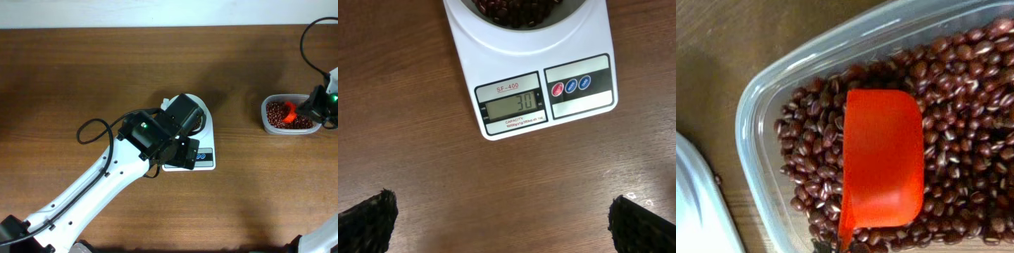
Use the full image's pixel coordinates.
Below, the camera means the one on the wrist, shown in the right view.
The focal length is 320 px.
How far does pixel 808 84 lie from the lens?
151 mm

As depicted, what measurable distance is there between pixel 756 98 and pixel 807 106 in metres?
0.024

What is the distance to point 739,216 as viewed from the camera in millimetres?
309

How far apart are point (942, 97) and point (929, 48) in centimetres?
1.9

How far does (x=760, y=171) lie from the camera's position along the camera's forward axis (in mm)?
163

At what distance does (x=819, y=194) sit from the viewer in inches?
6.31

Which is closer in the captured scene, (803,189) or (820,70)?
(820,70)

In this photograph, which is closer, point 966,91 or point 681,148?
point 966,91

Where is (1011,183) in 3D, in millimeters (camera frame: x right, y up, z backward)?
(64, -22, -120)

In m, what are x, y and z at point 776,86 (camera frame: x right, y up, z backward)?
(-0.030, 0.018, -0.144)

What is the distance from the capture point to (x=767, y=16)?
0.231m

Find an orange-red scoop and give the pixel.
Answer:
(880,162)

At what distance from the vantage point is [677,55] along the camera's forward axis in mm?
299

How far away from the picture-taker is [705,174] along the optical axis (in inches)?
11.66

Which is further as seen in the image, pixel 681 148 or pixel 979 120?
pixel 681 148

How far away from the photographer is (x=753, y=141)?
0.161 metres

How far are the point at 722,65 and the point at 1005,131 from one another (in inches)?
8.90
